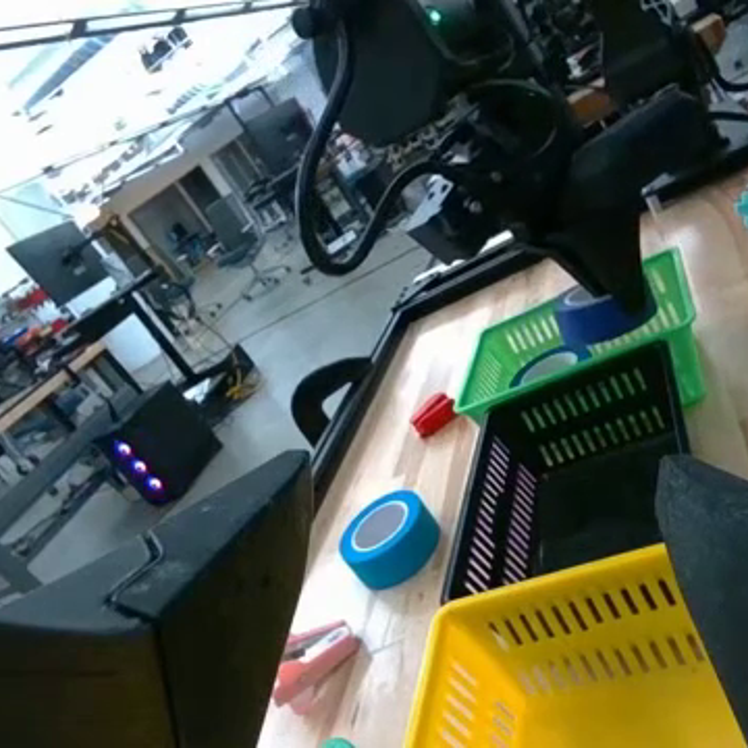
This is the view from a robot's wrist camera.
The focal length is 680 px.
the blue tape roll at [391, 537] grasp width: 56 mm
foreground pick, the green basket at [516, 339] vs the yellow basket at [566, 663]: the yellow basket
